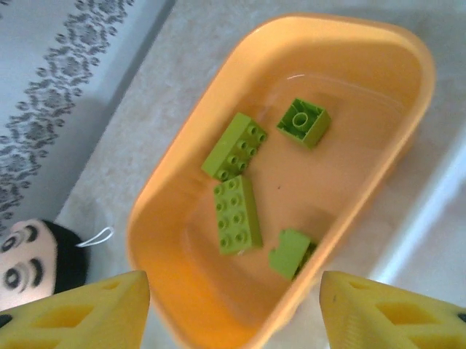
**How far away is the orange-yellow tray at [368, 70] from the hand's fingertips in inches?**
7.7 inches in a straight line.

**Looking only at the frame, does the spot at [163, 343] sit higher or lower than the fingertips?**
The spot at [163, 343] is lower in the frame.

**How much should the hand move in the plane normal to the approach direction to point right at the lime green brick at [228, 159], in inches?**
Shift 0.1 inches to the left and 1.0 inches down.

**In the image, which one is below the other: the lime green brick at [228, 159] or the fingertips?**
In the image, the fingertips are below the lime green brick at [228, 159].

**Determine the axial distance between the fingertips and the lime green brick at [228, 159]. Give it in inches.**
Estimated 6.7 inches.

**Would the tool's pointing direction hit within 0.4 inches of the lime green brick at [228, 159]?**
No

